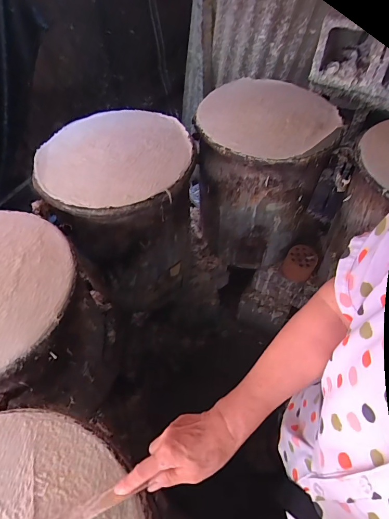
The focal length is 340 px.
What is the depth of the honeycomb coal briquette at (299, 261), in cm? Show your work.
Edge pixels: (309, 246), (289, 280)
True size: about 13.6 cm
Size in the image = sqrt((309 - 289)^2 + (280 - 246)^2) = 39 px
Depth = focal length * true size / size in the image = 340 * 13.6 / 39 = 118.6 cm
